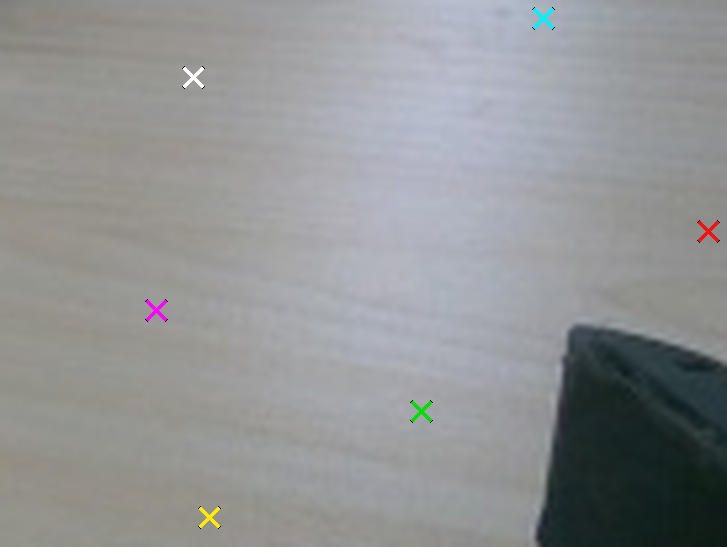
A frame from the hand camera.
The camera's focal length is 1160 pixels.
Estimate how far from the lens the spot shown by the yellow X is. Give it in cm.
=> 20.1 cm from the camera.
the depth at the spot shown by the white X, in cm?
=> 34.3 cm, roughly.
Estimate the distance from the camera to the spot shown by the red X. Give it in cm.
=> Depth: 28.7 cm.
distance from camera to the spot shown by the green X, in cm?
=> Its depth is about 23.0 cm.
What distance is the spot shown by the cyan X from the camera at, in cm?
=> Its depth is about 38.1 cm.
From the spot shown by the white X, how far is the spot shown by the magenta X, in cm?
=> Around 11.4 cm, point to point.
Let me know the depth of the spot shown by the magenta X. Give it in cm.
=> It's roughly 25.0 cm from the lens.
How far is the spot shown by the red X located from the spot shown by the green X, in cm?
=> My estimate is 9.3 cm.
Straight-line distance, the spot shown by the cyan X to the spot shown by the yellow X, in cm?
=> 23.0 cm or so.
